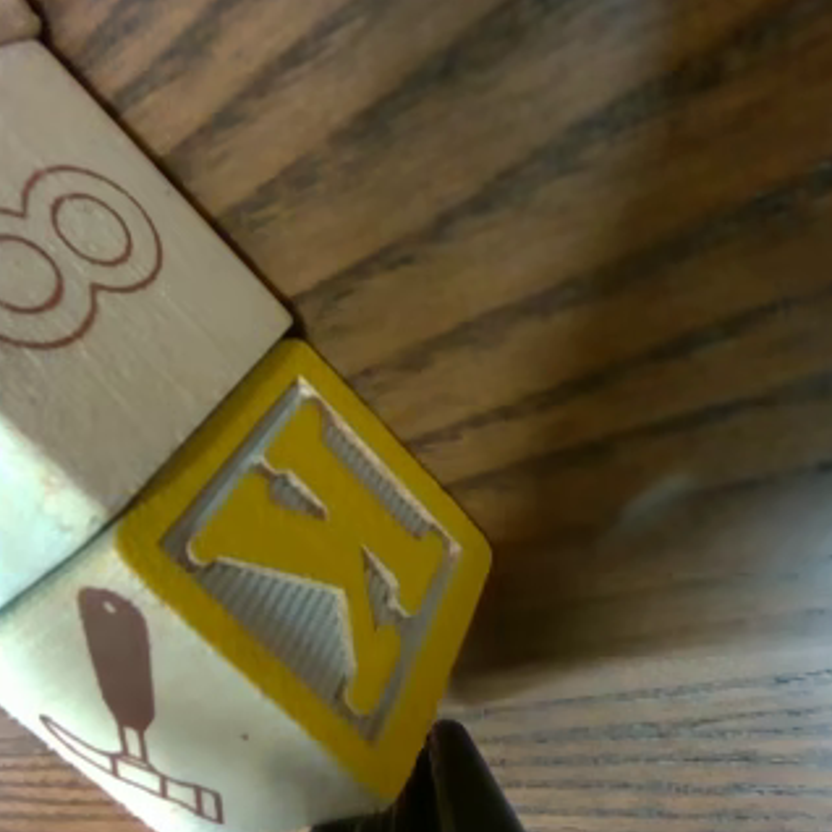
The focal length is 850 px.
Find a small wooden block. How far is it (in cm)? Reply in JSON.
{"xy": [221, 663], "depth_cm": 6.3}
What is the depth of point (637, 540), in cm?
7.9
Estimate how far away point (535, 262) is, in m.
0.066
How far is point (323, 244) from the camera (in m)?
0.072
